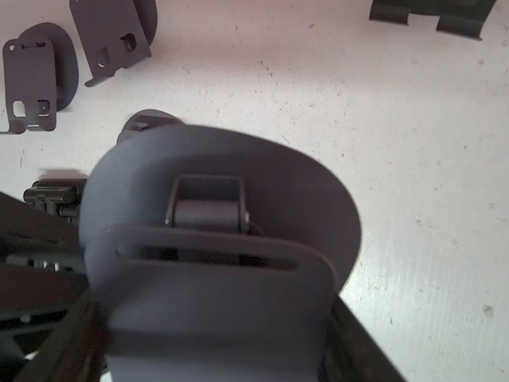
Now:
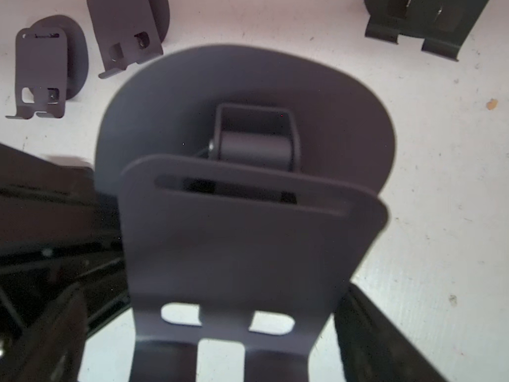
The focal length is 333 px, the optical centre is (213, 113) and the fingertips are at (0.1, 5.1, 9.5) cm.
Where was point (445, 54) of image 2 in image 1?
[466, 32]
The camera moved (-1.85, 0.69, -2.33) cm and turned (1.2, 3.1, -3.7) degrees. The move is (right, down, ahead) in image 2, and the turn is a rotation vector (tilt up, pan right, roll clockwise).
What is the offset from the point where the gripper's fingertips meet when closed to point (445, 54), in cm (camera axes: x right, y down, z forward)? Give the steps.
Match in image 1: (466, 32)
Lens distortion: small
Without the rotation = (466, 32) rotated by (-1.2, -3.1, 3.7) degrees = (442, 57)
Disparity in x = 442 - 445 = -3 px, too small to triangulate
Depth by eye: about 21.9 cm
Right of the camera: about 15.4 cm
Down from the camera: about -3.7 cm
From the fingertips = (right, down, depth) - fingertips = (15.4, -3.7, 21.9) - (0.1, 5.1, 9.5) = (15.3, -8.8, 12.4) cm
Between the fingers? no
